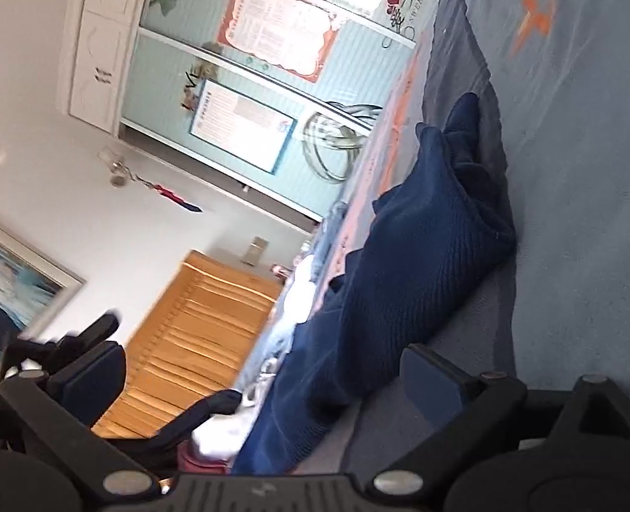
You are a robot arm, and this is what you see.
Check whether the camera can see a wooden headboard.
Yep

Range to point (139, 88)? (Unit: meters)
The camera is 2.7 metres from point (139, 88).

What's the 3D distance point (140, 334) to point (90, 112)? (Unit: meters)
That's roughly 1.9 metres.

